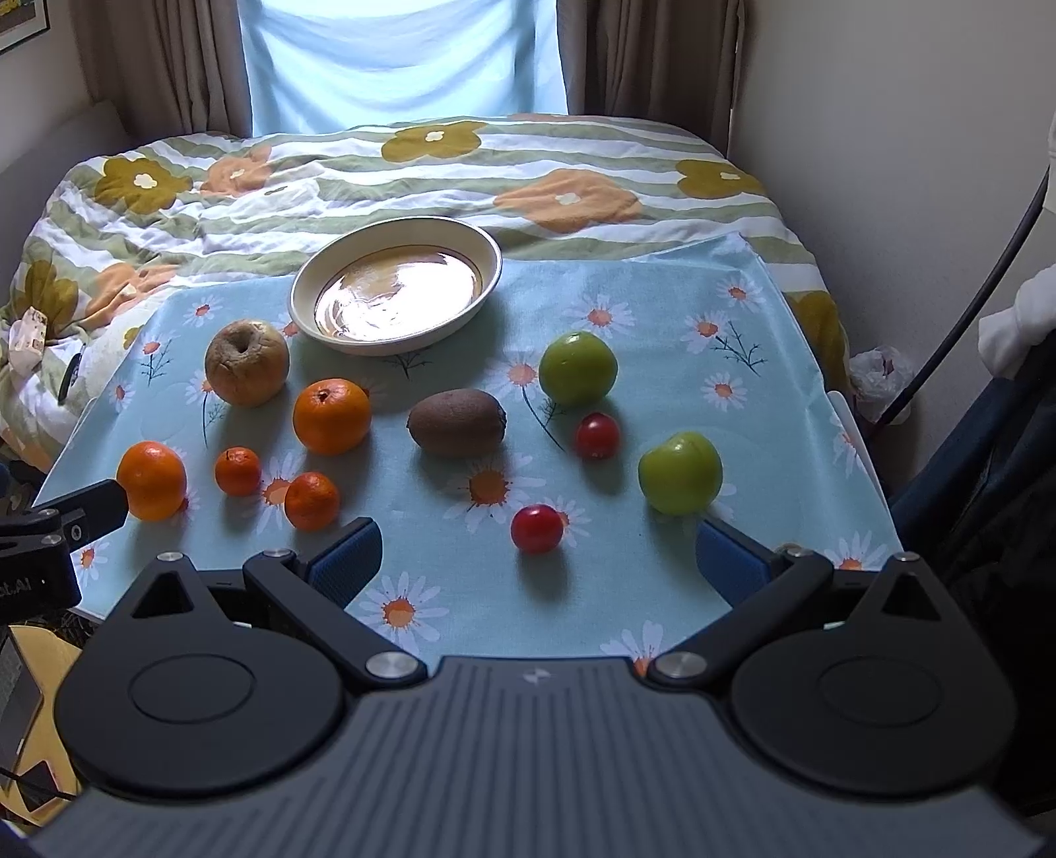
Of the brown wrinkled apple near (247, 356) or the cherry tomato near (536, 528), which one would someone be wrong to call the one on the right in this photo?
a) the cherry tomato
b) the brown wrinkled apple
b
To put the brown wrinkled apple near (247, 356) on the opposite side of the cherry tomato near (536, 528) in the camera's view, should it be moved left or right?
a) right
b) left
a
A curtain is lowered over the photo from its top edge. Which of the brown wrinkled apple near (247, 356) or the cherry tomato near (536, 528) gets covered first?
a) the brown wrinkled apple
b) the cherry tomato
a
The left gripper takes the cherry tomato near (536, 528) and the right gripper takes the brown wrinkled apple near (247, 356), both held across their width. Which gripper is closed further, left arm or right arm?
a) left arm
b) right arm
a
